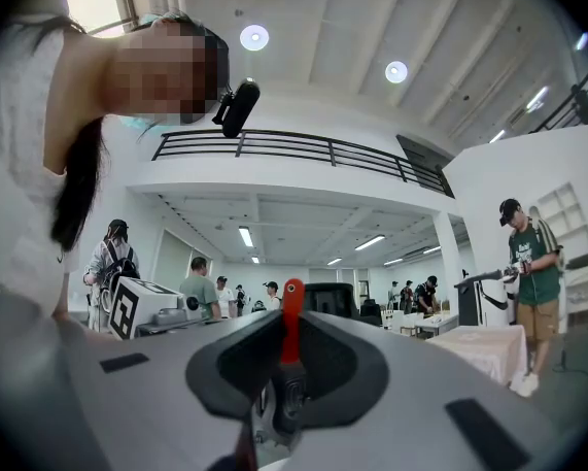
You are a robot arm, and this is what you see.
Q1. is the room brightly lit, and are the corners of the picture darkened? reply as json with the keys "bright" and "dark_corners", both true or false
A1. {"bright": true, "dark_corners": true}

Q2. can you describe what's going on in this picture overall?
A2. it's a wide fisheye view of a big white room with a high ceiling and a railed upper level, with several people standing around and working at tables. a person with a blurred-out face leans in on the left, and an upright red-orange object sits in the middle between the dark gripper jaws.

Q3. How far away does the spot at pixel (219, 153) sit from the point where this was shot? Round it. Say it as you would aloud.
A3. seven feet

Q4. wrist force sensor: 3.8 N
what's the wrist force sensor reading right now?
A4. the wrist force sensor reads 3.8 N.

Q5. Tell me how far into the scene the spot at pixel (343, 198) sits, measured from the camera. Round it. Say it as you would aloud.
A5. seven feet

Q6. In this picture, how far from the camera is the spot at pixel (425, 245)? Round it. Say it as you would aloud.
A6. thirteen feet

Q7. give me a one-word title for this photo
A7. workshop

